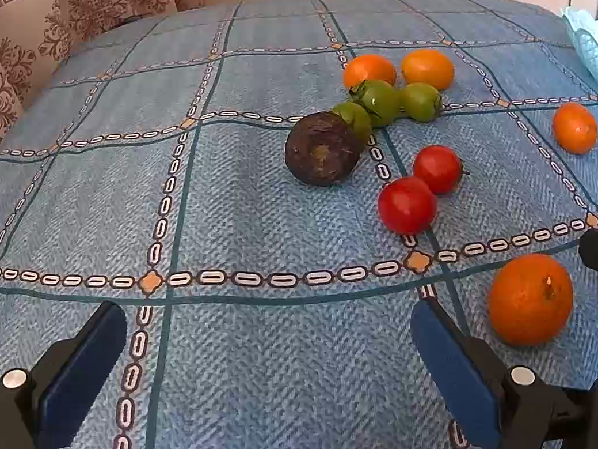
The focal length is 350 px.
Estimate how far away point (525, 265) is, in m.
0.112
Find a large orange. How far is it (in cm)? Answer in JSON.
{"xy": [532, 290], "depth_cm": 10.3}
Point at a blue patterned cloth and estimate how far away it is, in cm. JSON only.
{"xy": [270, 420], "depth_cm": 11.2}
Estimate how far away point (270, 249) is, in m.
0.169
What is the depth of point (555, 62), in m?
0.274
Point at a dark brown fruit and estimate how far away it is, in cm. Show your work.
Position in the image: (322, 147)
Edge pixels: (293, 175), (348, 125)
Span in pixels = √((348 − 293)² + (175 − 125)²) = 74 px
Real span ≈ 4.0 cm
Distance from the camera = focal length × real span ÷ span in pixels = 350 × 4.0 ÷ 74 = 18.9 cm
